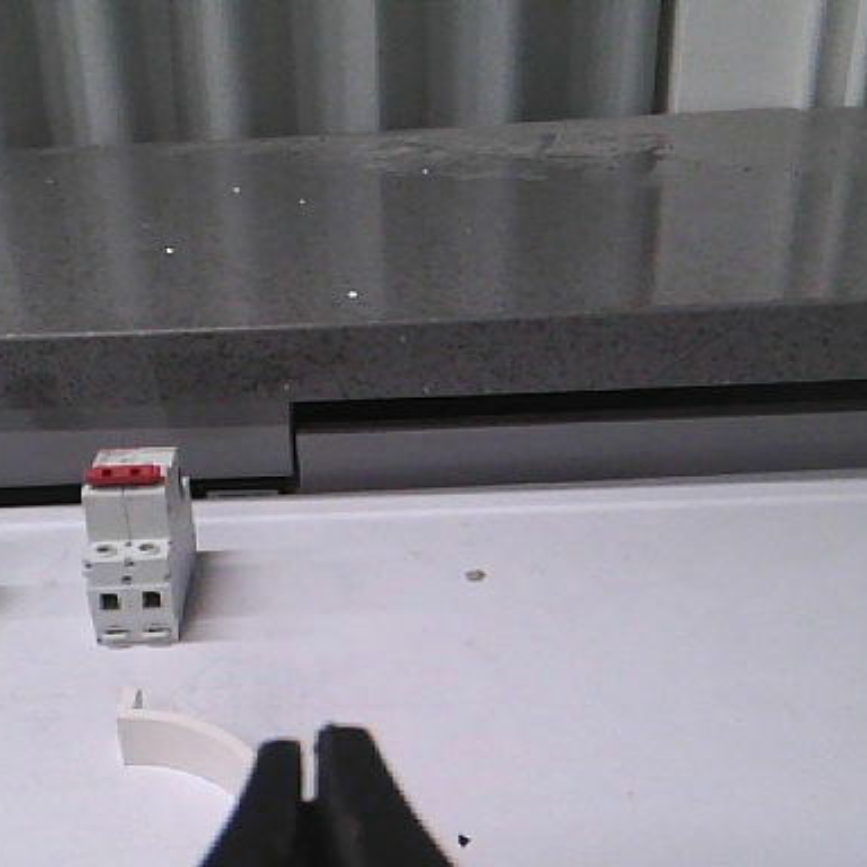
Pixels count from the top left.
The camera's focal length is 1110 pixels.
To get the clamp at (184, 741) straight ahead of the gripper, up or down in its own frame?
Move the gripper down.
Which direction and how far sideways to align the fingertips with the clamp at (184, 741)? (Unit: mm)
Looks like 48 millimetres left.
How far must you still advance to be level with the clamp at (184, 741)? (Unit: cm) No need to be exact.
Close to 24 centimetres.
